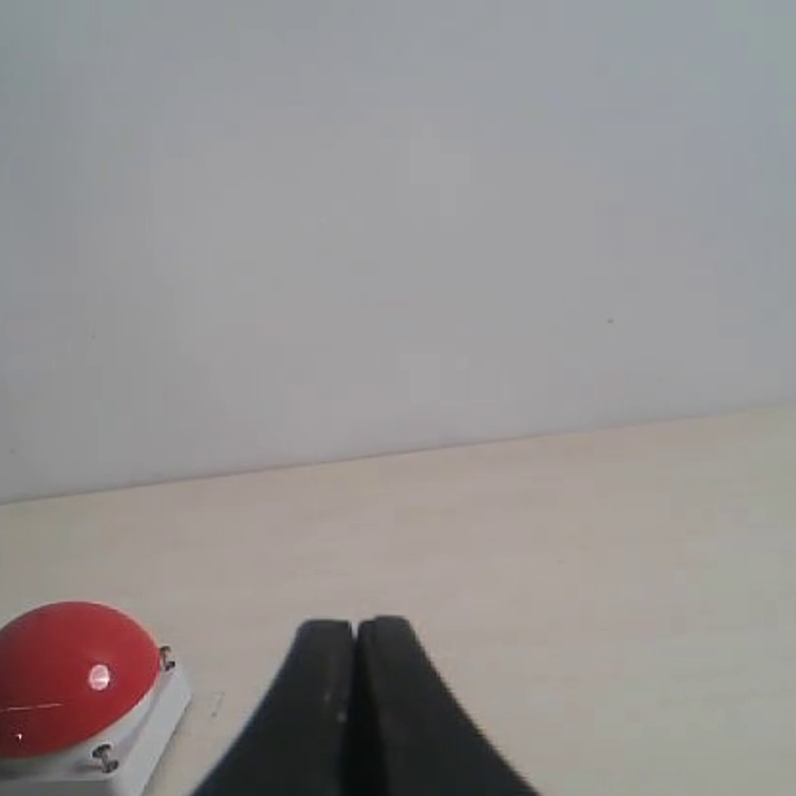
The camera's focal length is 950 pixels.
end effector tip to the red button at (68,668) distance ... 32.6 cm.
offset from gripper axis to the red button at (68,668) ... Left by 11.9 cm / down by 17.0 cm.
